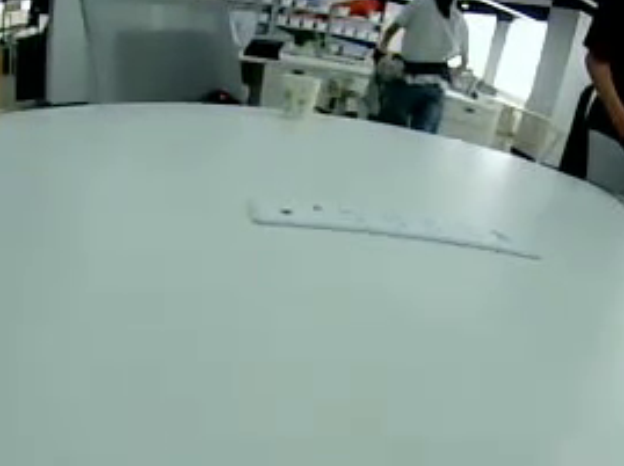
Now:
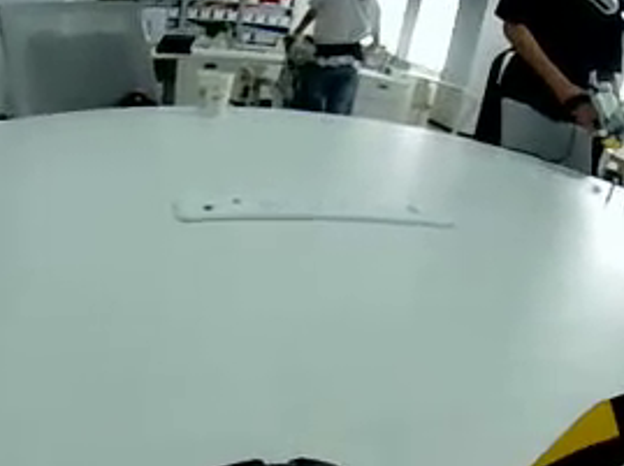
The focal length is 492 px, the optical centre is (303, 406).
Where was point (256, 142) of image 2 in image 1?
[339, 151]
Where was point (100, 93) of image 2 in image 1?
[184, 89]
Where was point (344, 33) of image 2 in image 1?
[432, 51]
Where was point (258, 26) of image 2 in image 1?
[347, 39]
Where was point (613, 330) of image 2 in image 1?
out of view
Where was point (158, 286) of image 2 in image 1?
[224, 291]
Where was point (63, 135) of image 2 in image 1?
[141, 126]
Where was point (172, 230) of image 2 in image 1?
[245, 233]
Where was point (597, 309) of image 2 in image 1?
out of view
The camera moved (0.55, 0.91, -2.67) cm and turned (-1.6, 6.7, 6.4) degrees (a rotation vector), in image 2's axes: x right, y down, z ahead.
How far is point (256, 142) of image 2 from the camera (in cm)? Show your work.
Same point in image 1: (339, 151)
Lens distortion: too large to triangulate
Estimated depth ≈ 67.5 cm
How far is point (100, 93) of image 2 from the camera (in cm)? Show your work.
Same point in image 1: (184, 89)
Lens distortion: too large to triangulate
Estimated depth ≈ 93.3 cm
